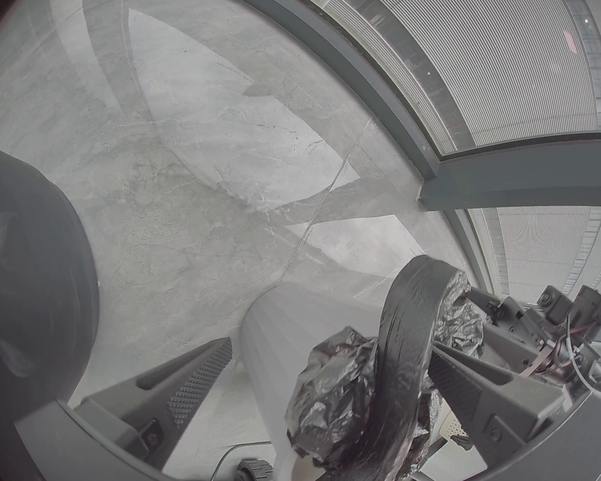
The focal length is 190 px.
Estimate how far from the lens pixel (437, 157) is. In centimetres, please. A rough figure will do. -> 49 centimetres.
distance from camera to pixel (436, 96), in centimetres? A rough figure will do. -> 35 centimetres.
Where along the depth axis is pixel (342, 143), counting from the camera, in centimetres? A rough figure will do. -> 38 centimetres.
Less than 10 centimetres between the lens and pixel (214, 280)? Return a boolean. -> False
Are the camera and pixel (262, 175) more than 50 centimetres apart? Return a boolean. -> False
